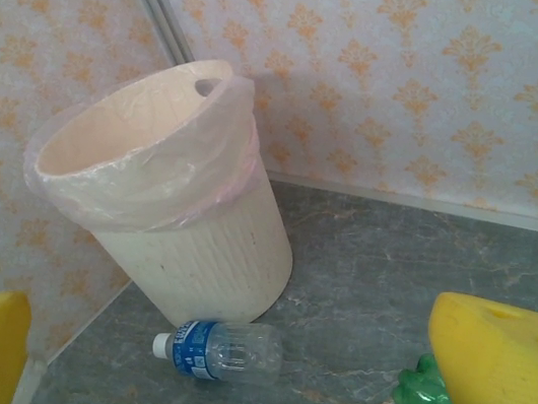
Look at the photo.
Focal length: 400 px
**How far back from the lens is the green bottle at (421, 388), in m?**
0.340

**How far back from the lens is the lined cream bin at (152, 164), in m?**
0.375

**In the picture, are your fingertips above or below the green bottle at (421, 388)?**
above

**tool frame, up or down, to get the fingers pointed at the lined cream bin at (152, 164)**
down

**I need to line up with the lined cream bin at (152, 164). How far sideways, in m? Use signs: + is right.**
-0.074

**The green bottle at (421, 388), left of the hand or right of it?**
right

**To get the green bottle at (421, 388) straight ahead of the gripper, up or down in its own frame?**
down

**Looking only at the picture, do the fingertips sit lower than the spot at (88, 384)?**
no

